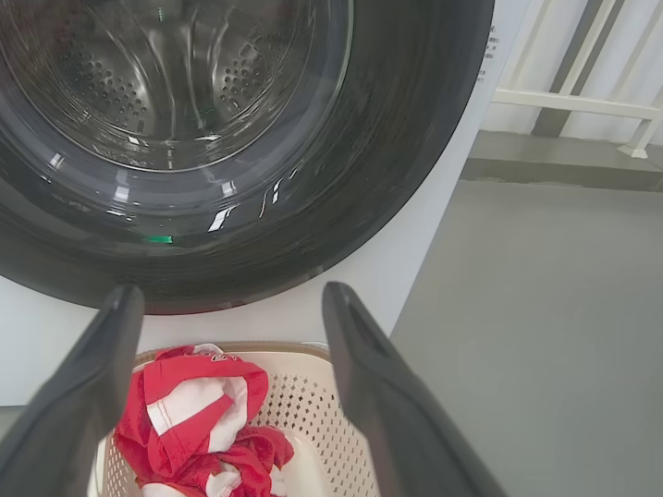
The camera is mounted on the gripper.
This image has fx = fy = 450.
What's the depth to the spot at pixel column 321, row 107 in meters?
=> 0.418 m
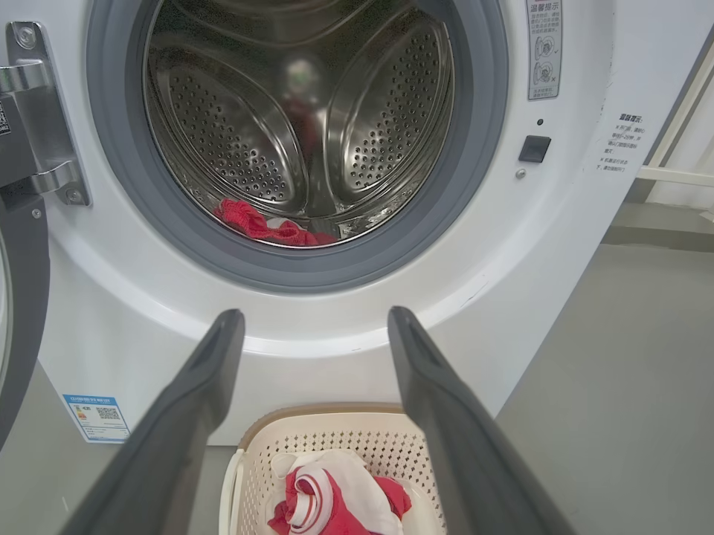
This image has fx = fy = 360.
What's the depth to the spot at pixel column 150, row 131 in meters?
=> 0.302 m
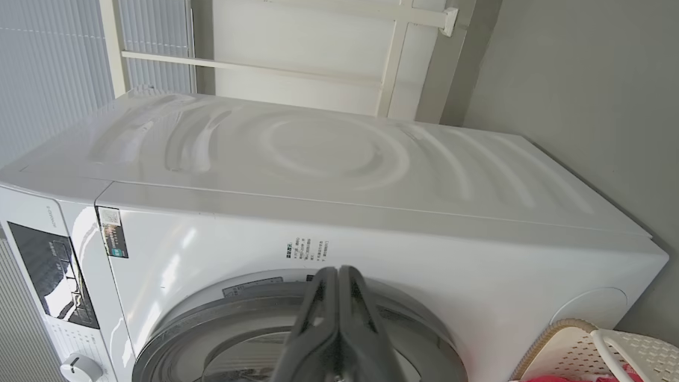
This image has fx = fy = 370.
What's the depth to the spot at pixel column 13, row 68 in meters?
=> 1.072 m
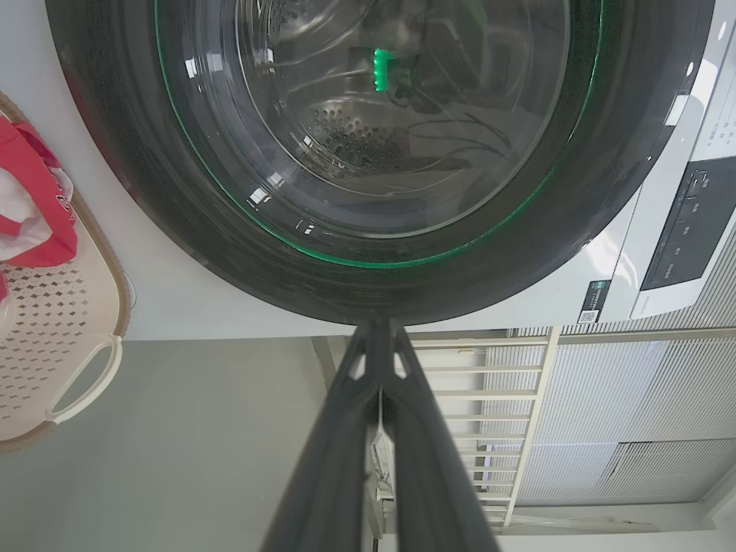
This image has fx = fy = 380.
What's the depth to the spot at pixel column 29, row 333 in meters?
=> 0.442 m
